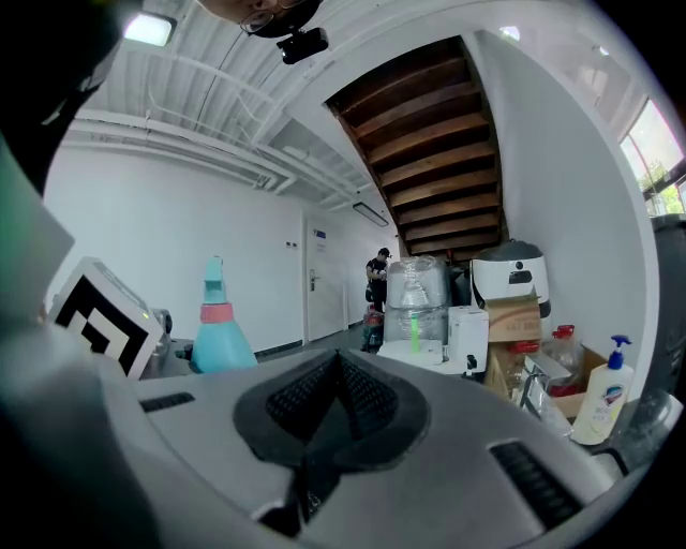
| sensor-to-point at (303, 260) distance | 8 ft. |
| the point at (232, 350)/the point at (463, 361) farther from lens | The point at (463, 361). |
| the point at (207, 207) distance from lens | 5 ft. |
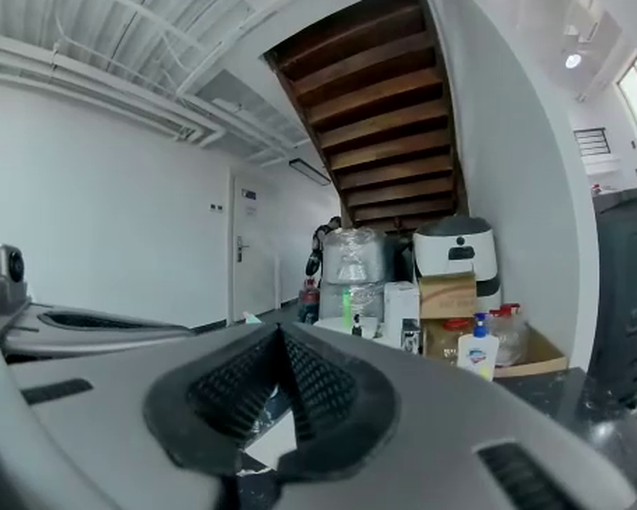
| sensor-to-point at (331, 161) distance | 7 ft. |
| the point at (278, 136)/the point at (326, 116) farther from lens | The point at (278, 136). |
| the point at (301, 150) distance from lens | 10 ft. |
